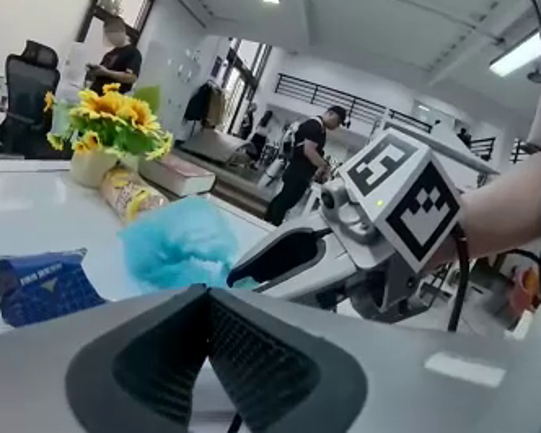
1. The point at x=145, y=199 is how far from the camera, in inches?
11.3 in
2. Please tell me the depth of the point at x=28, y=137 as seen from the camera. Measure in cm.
115.1 cm
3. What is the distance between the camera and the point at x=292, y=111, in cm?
503.9 cm
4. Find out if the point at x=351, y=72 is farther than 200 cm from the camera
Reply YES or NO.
YES
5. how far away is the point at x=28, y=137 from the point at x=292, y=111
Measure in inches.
189.2 in
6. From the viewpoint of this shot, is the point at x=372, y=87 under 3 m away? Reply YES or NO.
NO
